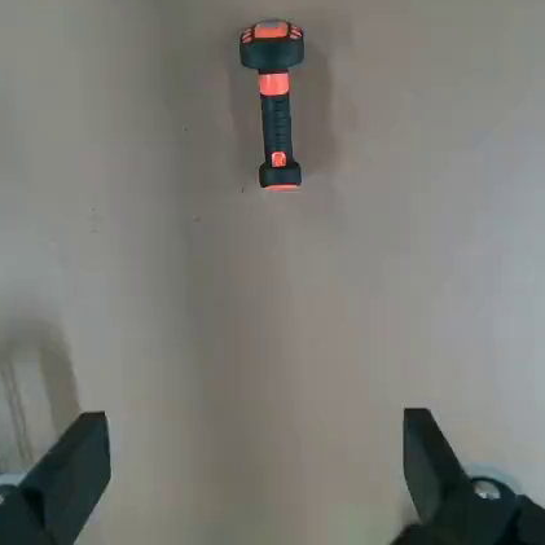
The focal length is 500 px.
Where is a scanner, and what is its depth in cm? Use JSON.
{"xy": [273, 101], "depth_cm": 53.8}
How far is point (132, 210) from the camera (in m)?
0.633
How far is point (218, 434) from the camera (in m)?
0.686
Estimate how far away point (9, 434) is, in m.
0.691
